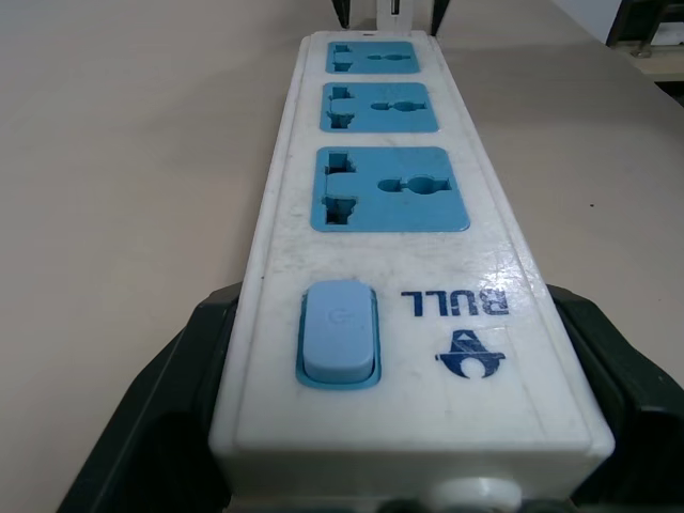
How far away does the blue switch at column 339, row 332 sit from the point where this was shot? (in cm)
6.4 cm, roughly.
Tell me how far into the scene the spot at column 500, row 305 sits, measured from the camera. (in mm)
70 mm or so.
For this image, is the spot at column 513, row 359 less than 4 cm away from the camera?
No
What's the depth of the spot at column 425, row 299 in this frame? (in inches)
Approximately 2.8 in.
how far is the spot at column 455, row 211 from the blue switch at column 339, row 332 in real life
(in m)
About 0.040 m apart.
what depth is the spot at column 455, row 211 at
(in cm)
Estimated at 8.8 cm.
